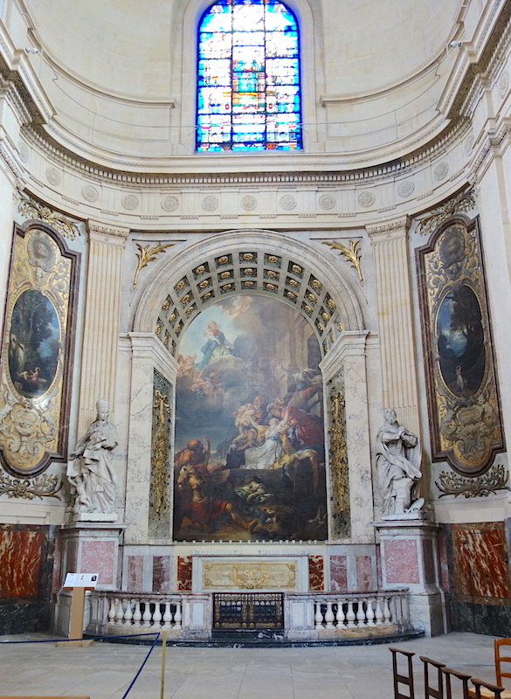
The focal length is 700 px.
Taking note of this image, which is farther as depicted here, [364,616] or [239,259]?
[239,259]

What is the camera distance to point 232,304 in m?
22.4

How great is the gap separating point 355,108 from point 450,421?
32.3 feet

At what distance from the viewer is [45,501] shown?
54.2 feet

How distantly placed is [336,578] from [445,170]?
35.4 feet

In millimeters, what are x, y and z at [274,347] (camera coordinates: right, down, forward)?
(598, -68, 21797)

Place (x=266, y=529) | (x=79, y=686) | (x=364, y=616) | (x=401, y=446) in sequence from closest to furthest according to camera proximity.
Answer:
1. (x=79, y=686)
2. (x=364, y=616)
3. (x=401, y=446)
4. (x=266, y=529)

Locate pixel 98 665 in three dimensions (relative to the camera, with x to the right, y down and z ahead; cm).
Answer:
(-246, 495, 1098)

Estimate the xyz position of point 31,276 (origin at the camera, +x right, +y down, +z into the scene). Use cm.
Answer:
(-557, -182, 1745)

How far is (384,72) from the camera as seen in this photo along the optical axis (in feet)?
67.7

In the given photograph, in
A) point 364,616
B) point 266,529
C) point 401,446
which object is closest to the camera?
point 364,616

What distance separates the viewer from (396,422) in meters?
17.1

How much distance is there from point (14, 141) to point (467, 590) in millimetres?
14511

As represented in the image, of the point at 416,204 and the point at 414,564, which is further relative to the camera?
the point at 416,204

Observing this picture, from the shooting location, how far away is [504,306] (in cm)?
1462

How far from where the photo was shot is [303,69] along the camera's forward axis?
21.7 metres

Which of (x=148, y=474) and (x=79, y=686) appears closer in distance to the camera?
(x=79, y=686)

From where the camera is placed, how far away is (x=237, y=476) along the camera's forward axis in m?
20.6

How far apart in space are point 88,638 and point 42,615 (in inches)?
124

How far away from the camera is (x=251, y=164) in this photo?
20.1m

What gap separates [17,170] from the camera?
53.3 ft

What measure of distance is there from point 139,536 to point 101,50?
14049mm

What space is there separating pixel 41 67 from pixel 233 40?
675 centimetres
